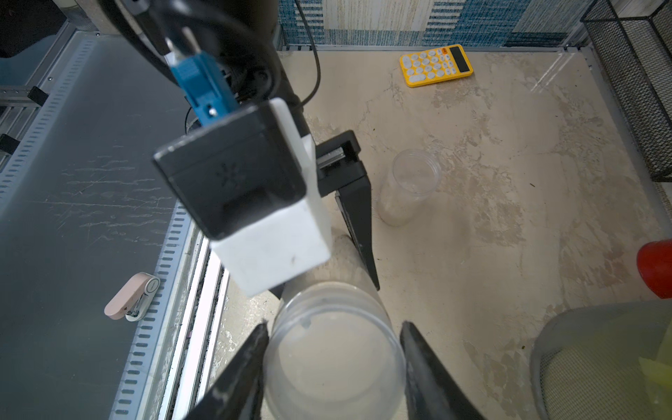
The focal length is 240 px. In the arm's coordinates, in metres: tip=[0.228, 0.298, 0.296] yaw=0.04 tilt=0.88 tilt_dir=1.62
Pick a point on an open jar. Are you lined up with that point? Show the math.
Open jar: pixel (408, 189)
Where the gripper would land, going straight down: (333, 342)
Error right in the image ≈ 0.093 m
Error up in the image ≈ 0.147 m
Image right, in the arm's axes = (cos(yaw), sin(yaw)) = (cos(0.04), sin(0.04)) = (0.999, 0.040)
Image up, in the arm's axes = (-sin(yaw), cos(yaw)) = (-0.040, 0.999)
Move = error right × image right + error up × image up = 0.093 × (0.999, 0.040) + 0.147 × (-0.040, 0.999) = (0.087, 0.151) m
Target = tip + move = (0.228, 0.298) + (0.087, 0.151) = (0.315, 0.449) m
Length of the move = √(0.087² + 0.151²) = 0.174 m
Lined up (within 0.02 m)? 0.174 ≥ 0.02, so no
